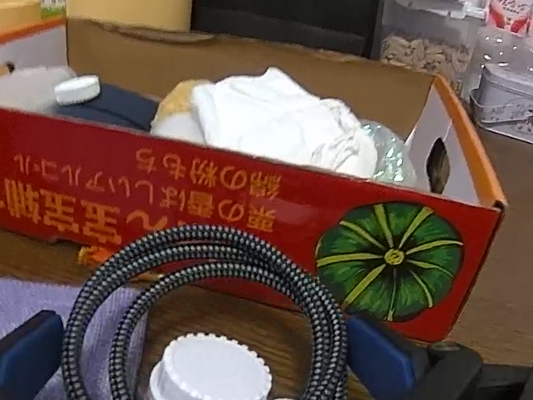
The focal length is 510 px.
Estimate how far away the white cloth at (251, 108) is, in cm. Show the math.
Physical span ~ 9.0 cm
Opposite edges: (191, 96), (365, 132)
Apparent span = sqrt((365 - 191)**2 + (132 - 96)**2) = 178 px
Distance from the camera = focal length * physical span / apparent span = 510 * 9.0 / 178 = 25.8 cm
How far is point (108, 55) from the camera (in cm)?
43.5
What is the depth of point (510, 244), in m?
0.285
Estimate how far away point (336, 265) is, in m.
0.200
